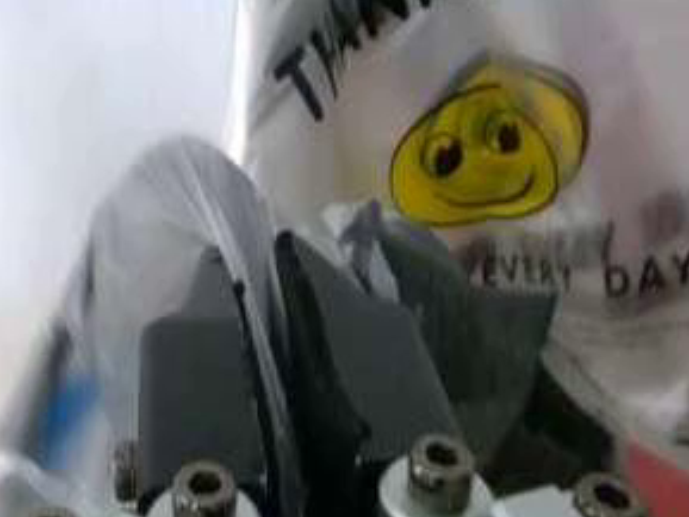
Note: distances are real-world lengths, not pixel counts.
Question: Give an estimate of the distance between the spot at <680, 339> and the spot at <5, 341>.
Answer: 618 millimeters.

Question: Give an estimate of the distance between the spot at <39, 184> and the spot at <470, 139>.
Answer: 380 millimeters.

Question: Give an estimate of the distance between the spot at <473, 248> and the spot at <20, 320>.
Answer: 475 millimeters.

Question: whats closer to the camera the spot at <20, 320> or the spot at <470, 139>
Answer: The spot at <470, 139>.

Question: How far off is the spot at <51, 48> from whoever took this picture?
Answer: 565 millimeters.

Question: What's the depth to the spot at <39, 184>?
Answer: 636 millimeters.

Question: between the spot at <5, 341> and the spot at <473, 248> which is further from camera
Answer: The spot at <5, 341>.

